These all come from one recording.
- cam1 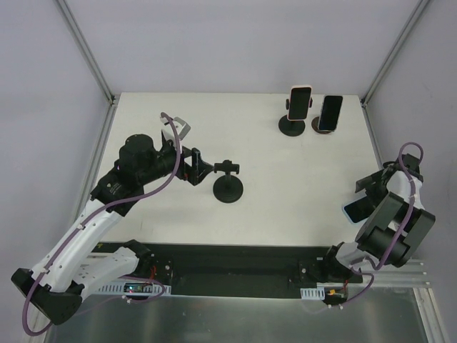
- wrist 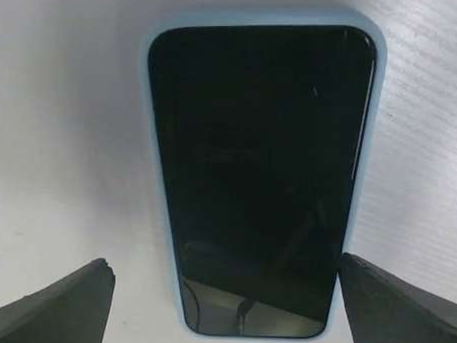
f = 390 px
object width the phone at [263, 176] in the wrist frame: 0.068 m
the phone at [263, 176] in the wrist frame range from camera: 0.140 m
